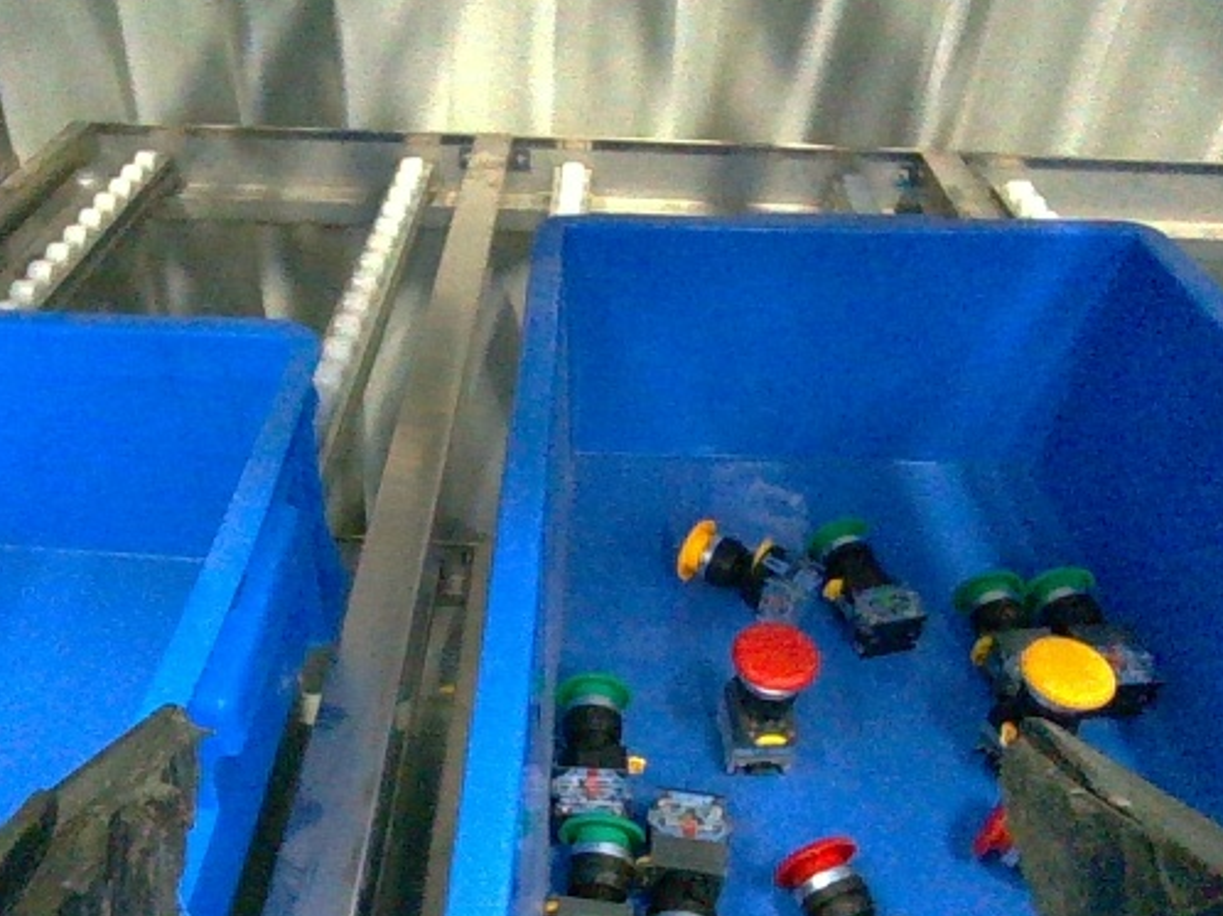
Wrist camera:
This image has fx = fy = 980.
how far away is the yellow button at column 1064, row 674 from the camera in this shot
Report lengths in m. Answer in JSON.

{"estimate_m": 0.467}

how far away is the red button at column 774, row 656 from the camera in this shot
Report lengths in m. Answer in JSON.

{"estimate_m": 0.473}

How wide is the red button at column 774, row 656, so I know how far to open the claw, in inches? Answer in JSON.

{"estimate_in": 1.6}

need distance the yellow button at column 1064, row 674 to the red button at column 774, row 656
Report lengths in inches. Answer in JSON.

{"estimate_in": 5.5}

